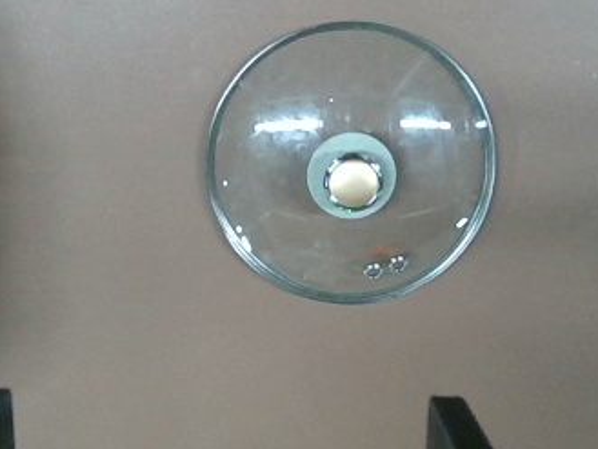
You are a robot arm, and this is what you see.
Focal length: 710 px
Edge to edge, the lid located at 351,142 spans 24.0 cm.
